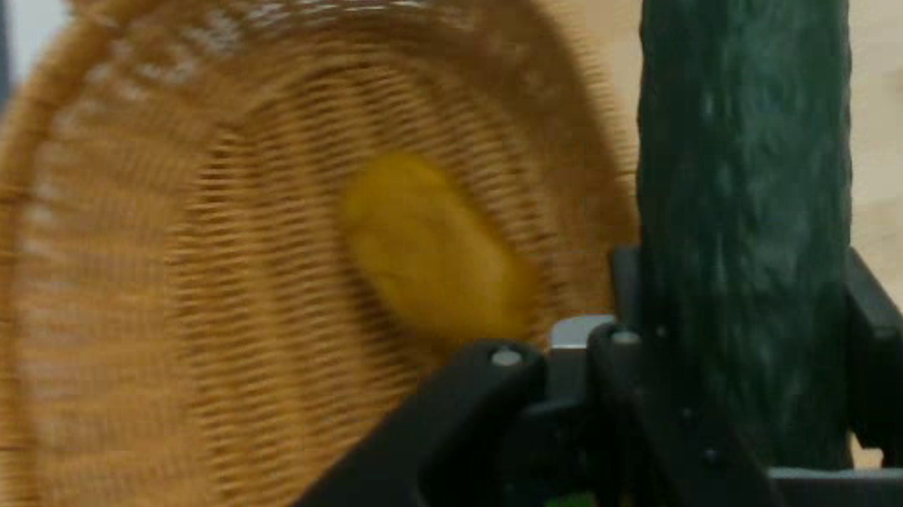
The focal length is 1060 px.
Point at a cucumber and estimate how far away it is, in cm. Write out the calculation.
Position in the image: (748, 78)
Endpoints: (641, 87), (849, 87)
Size in the image = 849 - 641 = 208 px
Actual size ~ 3.0 cm
Depth = focal length * actual size / size in the image = 1060 * 3.0 / 208 = 15.3 cm
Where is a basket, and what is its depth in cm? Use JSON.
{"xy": [190, 271], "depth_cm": 44.7}
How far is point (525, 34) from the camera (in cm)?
41.5
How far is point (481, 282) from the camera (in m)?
0.389
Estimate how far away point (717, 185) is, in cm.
14.6
